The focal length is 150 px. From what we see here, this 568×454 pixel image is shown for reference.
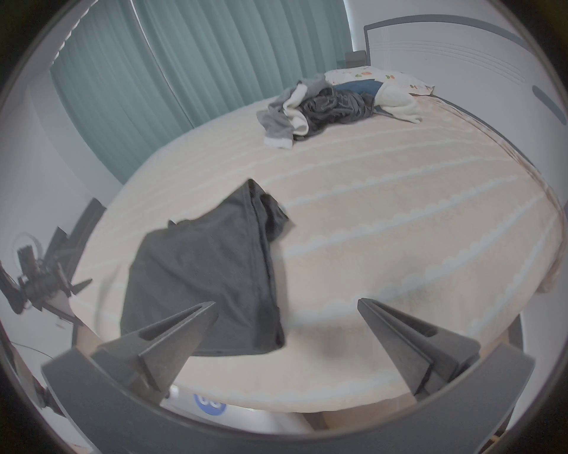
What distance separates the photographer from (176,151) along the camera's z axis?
72.7 centimetres

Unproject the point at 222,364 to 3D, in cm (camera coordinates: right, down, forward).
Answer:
(-6.6, 14.6, 12.3)

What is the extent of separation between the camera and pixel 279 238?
19.8 centimetres

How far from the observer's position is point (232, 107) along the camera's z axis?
3.988 ft

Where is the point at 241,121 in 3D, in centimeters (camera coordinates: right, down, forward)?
(-20.6, -52.1, 64.6)

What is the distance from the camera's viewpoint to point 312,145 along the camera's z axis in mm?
318

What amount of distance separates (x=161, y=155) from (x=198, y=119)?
71.8 centimetres

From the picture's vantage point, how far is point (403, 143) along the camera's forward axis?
0.822 ft

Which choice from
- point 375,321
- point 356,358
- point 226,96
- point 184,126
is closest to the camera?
point 375,321

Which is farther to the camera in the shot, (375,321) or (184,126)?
(184,126)

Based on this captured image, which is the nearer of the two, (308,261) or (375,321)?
(375,321)

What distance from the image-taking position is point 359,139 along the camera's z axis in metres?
0.291

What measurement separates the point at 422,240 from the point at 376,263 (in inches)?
2.67

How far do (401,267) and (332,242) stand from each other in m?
0.081

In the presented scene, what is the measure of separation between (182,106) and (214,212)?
1722 millimetres

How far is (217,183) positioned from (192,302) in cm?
25.3

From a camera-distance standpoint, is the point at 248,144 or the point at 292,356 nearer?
the point at 292,356

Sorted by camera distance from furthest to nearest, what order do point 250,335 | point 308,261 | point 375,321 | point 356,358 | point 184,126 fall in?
point 184,126 → point 308,261 → point 250,335 → point 356,358 → point 375,321

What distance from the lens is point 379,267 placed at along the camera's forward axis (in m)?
0.142

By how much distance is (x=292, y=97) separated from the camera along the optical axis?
0.295m

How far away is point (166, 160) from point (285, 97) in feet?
2.555

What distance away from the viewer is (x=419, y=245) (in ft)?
0.458

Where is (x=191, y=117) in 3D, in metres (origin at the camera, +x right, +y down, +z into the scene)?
(-0.948, -1.132, 1.216)
